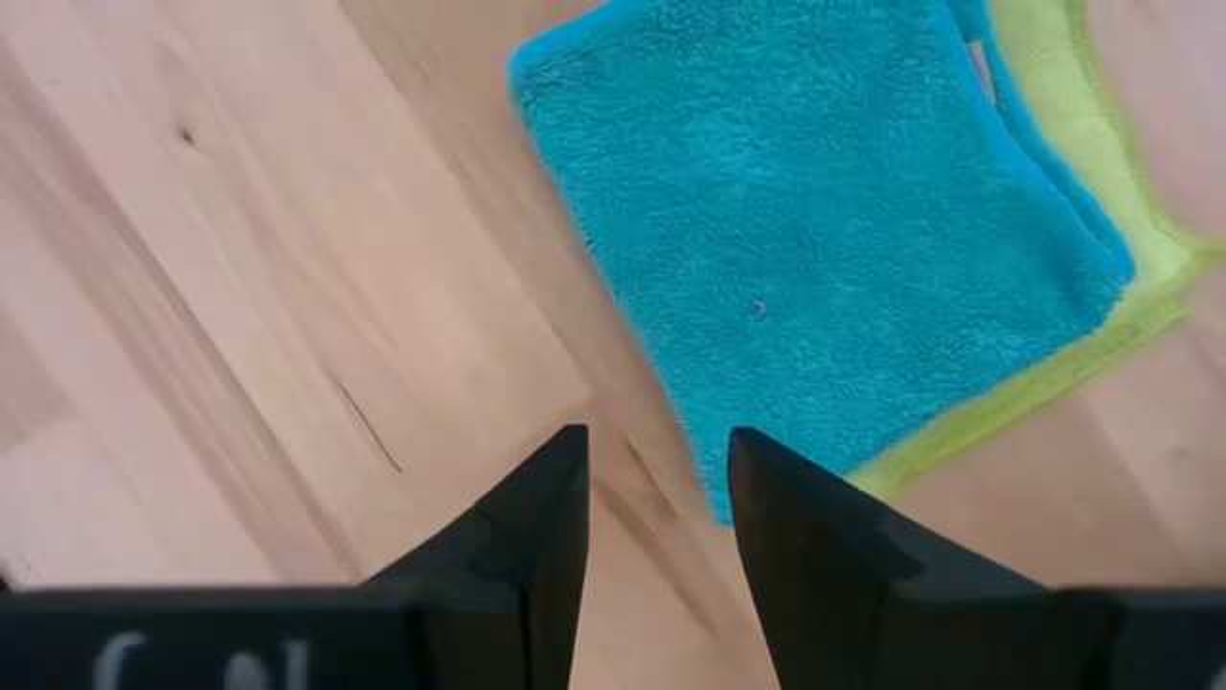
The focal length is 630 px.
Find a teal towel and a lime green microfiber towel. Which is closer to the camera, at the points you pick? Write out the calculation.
Teal towel: pixel (853, 261), depth ~ 18.2 cm
Lime green microfiber towel: pixel (1041, 39), depth ~ 21.5 cm
Comparison: 18.2 < 21.5
Closer to the camera: teal towel
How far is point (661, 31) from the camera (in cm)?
18.0
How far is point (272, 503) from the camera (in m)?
0.200
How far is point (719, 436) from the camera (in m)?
0.184
